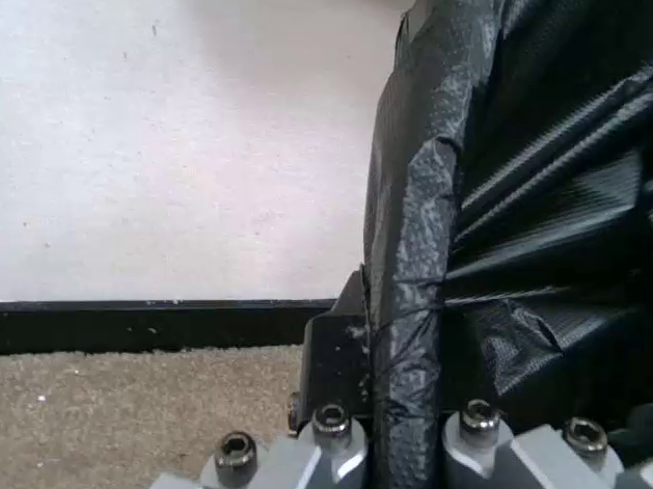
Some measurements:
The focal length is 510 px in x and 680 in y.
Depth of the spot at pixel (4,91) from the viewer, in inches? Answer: 17.4in.
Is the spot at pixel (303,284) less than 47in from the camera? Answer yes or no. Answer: Yes.
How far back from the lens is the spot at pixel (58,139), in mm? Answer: 472mm.
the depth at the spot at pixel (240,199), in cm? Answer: 54.2cm.
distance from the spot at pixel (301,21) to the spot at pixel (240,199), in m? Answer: 0.156m.
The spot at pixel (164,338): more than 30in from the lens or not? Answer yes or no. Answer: No.
